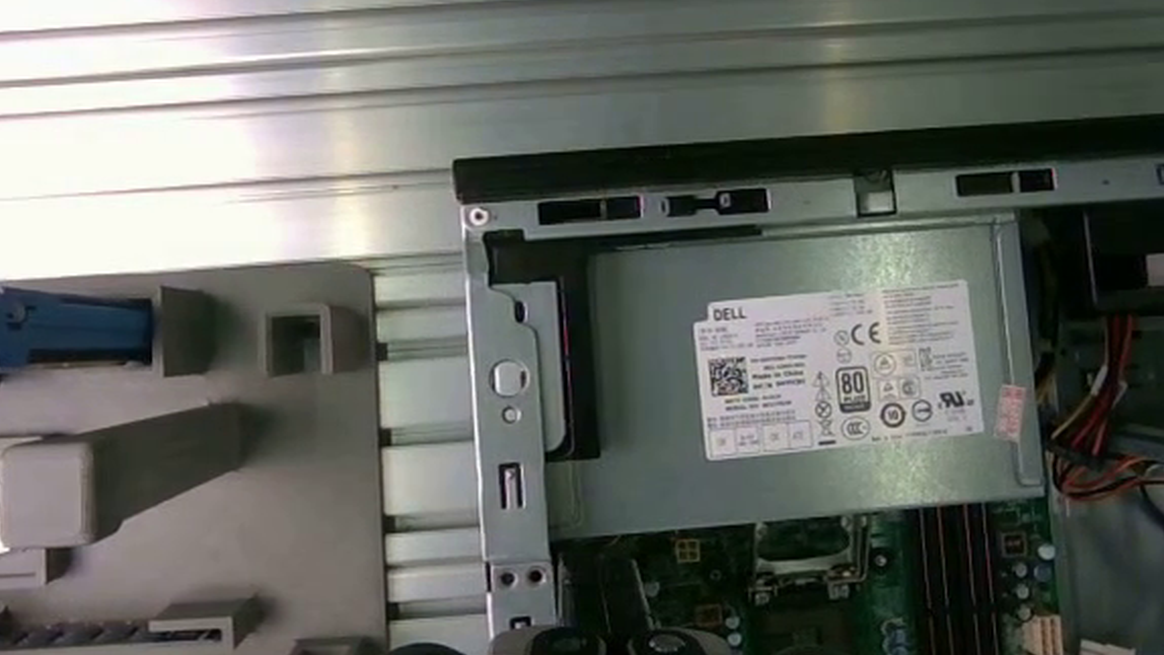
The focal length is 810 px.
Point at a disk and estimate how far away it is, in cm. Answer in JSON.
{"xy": [25, 323], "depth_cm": 24.7}
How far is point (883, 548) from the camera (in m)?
0.354
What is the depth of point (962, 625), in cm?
35.0
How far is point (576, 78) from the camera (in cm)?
38.2
